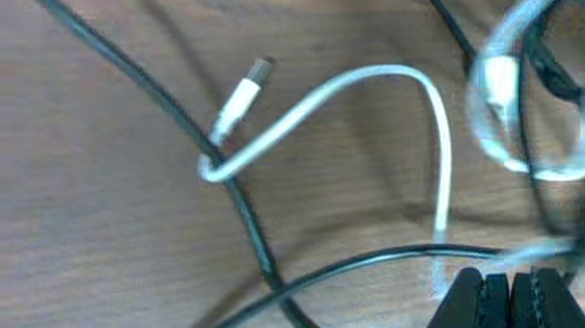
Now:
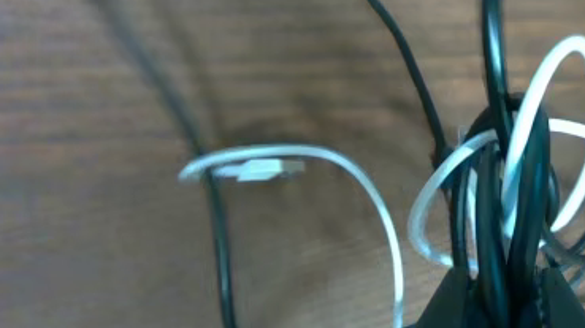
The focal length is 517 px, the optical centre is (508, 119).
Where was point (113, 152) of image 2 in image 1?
out of view
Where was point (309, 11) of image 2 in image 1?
out of view
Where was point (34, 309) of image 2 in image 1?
out of view
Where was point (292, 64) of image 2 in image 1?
out of view
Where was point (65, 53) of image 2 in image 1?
out of view
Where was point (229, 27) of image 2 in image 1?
out of view
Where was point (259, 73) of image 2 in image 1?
out of view
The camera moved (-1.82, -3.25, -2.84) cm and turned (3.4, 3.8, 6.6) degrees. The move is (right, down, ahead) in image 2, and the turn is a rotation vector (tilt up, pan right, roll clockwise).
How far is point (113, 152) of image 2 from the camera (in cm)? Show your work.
In image 1: out of view, so can't triangulate
Depth ≈ 22.1 cm
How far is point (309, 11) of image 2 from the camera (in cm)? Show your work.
In image 1: out of view, so can't triangulate
Depth ≈ 27.8 cm
